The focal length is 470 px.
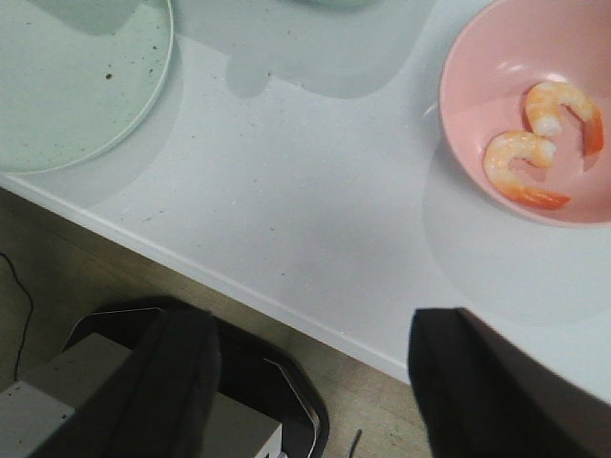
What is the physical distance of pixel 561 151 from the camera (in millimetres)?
287

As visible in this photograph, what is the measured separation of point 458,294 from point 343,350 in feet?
0.255

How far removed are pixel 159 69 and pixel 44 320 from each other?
1025mm

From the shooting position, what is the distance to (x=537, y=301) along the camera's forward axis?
0.281 metres

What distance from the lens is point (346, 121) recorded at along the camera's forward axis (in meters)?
0.312

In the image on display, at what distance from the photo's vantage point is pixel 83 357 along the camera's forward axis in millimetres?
811

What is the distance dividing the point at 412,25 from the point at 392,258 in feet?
0.526

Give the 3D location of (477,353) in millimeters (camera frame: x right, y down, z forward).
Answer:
(34, 26, 91)

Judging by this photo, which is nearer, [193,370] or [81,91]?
[193,370]

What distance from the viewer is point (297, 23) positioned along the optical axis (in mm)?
328

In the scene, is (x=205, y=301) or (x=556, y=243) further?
(x=205, y=301)

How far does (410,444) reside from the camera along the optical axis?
102.3 cm

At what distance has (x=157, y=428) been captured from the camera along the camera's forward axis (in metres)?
0.073

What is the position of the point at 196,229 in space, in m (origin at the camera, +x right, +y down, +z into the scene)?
(-0.068, 0.007, 0.302)

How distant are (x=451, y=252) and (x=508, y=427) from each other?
8.80 inches

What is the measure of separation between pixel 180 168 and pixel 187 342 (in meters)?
0.230

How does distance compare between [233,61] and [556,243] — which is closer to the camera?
[556,243]

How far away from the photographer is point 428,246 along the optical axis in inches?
11.51

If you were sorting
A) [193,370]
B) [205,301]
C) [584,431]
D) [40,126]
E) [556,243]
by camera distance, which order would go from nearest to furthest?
[584,431] < [193,370] < [556,243] < [40,126] < [205,301]

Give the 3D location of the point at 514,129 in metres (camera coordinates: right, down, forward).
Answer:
(0.131, -0.055, 0.292)

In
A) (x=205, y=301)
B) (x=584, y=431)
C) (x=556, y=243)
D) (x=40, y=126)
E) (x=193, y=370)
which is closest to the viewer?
(x=584, y=431)

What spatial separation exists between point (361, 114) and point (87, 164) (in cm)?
18.5

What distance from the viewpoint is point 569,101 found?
288mm
